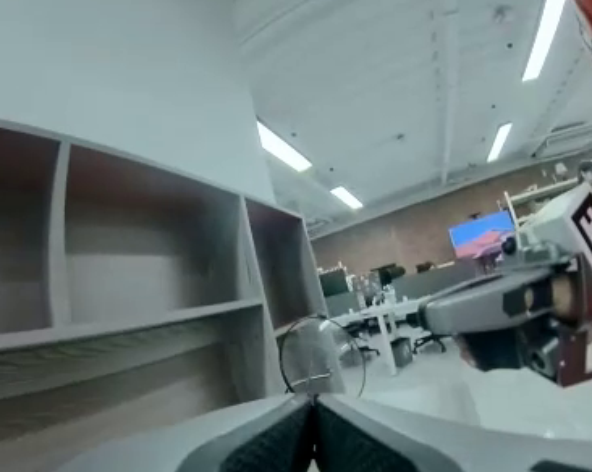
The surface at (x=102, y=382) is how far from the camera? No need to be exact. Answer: 25 centimetres.
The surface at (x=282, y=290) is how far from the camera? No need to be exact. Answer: 68 centimetres.
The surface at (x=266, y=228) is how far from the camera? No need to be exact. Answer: 66 centimetres.
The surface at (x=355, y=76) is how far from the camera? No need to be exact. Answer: 206 centimetres.
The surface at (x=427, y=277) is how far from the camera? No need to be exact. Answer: 202 centimetres.
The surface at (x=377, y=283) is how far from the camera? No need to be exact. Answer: 248 centimetres.
